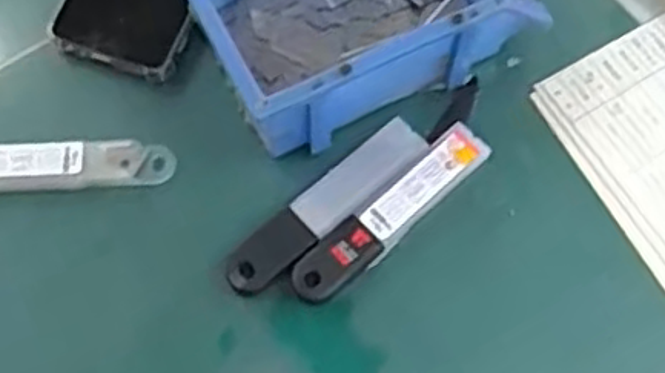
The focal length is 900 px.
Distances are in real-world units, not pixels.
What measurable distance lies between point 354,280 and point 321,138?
0.254ft

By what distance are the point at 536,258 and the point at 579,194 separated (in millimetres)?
45

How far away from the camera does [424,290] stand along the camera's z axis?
0.475 m

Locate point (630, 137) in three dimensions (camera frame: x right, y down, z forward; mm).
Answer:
(165, -27, 504)

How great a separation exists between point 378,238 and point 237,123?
106 mm

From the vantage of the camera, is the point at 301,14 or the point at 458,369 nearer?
the point at 458,369

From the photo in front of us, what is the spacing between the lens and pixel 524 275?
0.484 meters

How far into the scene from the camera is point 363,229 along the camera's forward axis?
47.0cm

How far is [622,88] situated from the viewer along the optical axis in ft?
1.687

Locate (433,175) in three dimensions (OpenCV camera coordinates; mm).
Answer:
(54, -6, 478)

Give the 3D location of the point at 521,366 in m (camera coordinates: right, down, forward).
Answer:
(0.097, 0.092, 0.465)

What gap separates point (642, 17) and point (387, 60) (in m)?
0.180

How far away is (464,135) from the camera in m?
0.488

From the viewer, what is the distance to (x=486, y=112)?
51.0 cm

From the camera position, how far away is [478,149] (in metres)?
0.487

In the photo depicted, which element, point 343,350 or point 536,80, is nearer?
point 343,350

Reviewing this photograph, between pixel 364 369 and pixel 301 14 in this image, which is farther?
pixel 301 14

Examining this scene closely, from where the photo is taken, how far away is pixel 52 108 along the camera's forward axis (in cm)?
50.2

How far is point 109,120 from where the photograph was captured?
50.1cm

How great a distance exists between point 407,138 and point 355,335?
111 mm

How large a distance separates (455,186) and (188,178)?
0.147 m
